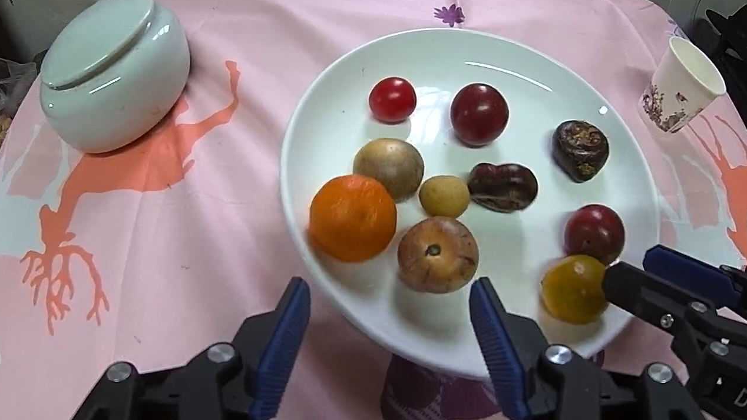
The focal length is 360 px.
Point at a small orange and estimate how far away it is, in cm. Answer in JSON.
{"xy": [353, 214], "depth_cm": 17.6}
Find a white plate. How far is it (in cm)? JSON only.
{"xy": [425, 328], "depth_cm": 17.8}
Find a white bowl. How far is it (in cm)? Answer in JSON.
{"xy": [115, 71], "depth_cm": 18.3}
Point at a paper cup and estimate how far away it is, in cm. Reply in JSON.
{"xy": [687, 82], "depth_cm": 22.0}
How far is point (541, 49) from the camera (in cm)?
30.7
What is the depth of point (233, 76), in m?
0.257
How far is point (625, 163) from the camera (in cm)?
23.4
